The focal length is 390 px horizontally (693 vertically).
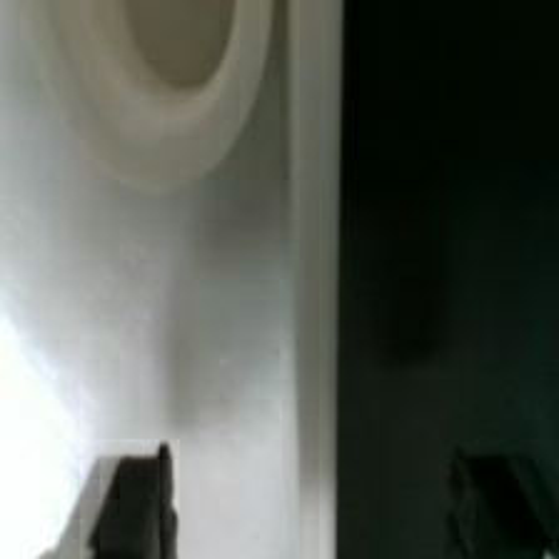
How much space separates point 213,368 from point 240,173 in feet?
0.101

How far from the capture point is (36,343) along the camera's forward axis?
0.308 feet

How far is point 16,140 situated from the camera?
8.4 cm

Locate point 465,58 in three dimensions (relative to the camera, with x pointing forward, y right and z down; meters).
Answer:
(0.086, 0.039, -0.026)

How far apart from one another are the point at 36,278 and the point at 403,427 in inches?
3.62

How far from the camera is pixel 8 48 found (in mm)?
80

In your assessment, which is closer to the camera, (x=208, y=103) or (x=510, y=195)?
(x=208, y=103)

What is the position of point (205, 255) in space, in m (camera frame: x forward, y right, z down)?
(0.092, -0.018, -0.003)

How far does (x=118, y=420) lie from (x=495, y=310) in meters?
0.095

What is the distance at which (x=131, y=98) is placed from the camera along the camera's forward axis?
0.229 feet

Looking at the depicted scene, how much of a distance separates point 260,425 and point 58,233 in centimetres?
5.4

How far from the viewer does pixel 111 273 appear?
91mm

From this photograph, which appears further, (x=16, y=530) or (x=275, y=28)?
(x=16, y=530)

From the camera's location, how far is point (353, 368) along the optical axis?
0.095 meters

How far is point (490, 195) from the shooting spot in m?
0.092

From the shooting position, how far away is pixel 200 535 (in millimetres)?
108

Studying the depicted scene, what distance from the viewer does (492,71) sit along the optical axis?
0.284 feet

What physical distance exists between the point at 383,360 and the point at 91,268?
0.071 meters

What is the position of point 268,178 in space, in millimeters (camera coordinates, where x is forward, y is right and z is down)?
(78, -3, -11)

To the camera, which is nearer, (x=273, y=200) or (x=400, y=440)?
(x=273, y=200)

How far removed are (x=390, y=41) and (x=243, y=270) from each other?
0.043 metres
